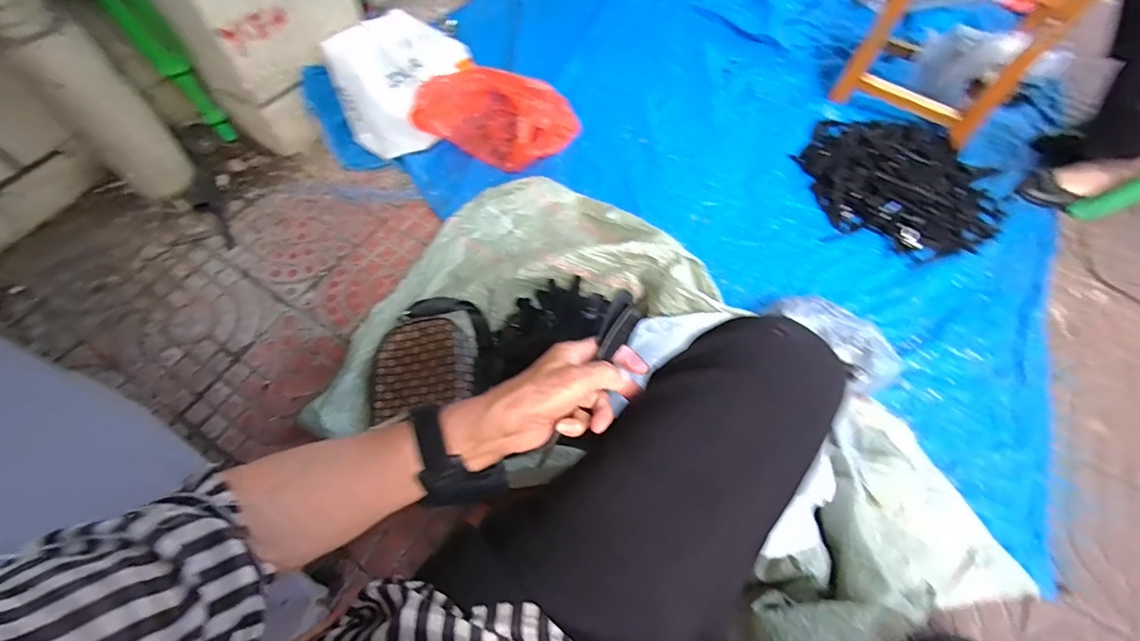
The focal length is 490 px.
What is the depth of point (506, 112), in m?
0.996
